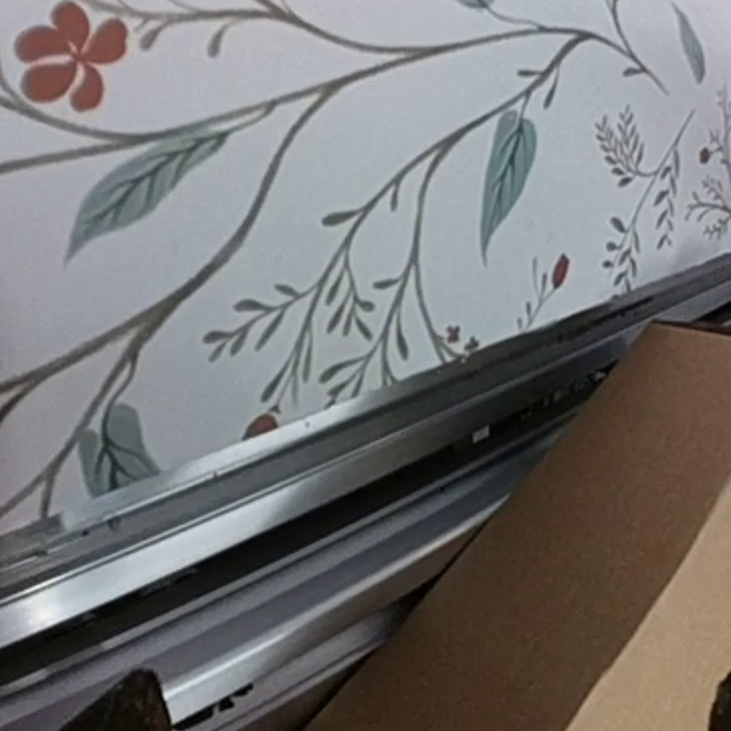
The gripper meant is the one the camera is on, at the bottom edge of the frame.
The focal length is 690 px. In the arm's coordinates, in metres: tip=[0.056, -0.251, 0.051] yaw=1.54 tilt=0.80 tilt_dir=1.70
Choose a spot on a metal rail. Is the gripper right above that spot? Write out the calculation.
Metal rail: pixel (202, 574)
Going straight down, the gripper lands at: (227, 552)
Error right in the image ≈ -0.005 m
Error up in the image ≈ -0.005 m
Image right, in the arm's axes = (cos(yaw), sin(yaw)) = (cos(1.54), sin(1.54)) = (0.031, 1.000)
Image up, in the arm's axes = (-sin(yaw), cos(yaw)) = (-1.000, 0.031)
Move = error right × image right + error up × image up = -0.005 × (0.031, 1.000) + (-0.005) × (-1.000, 0.031) = (0.005, -0.005) m
New position = tip + move = (0.056, -0.251) + (0.005, -0.005) = (0.061, -0.256) m
Length of the move = √(0.005² + (-0.005)²) = 0.007 m
Lined up (within 0.02 m)? 0.007 < 0.02, so yes
